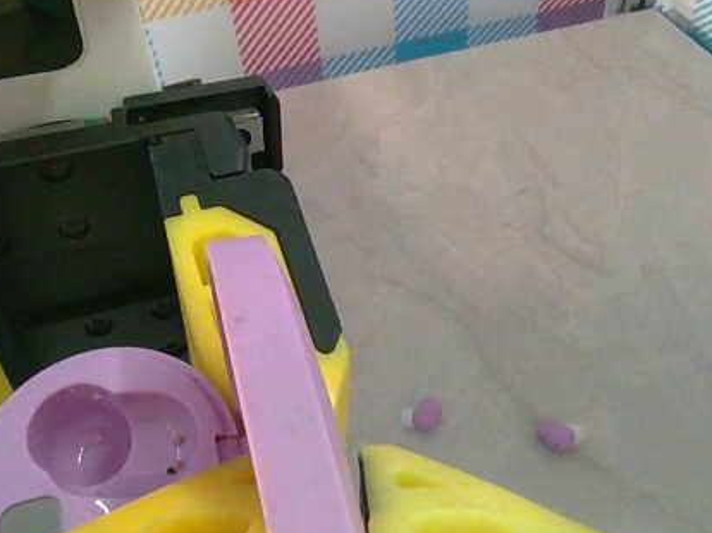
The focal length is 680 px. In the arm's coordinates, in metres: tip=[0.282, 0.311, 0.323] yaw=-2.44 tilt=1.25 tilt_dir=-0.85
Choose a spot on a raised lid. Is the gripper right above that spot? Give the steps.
Raised lid: at (281, 447)
Spot straight below the gripper: (334, 480)
Error right in the picture ≈ -0.003 m
Error up in the picture ≈ -0.010 m (measured in the arm's xy plane; from this camera angle, the point appears above the landing spot)
Picture right, in the arm's axes = (cos(yaw), sin(yaw)) = (cos(-2.44), sin(-2.44)) = (-0.764, -0.645)
Picture up, in the arm's axes = (-sin(yaw), cos(yaw)) = (0.645, -0.764)
Move = error right × picture right + error up × picture up = -0.003 × (-0.764, -0.645) + (-0.010) × (0.645, -0.764) = (-0.004, 0.010) m
Goal = tip + move = (0.282, 0.311) + (-0.004, 0.010) = (0.278, 0.321) m
Length of the move = √((-0.004)² + 0.010²) = 0.011 m
Lined up (within 0.02 m)? 0.011 < 0.02, so yes
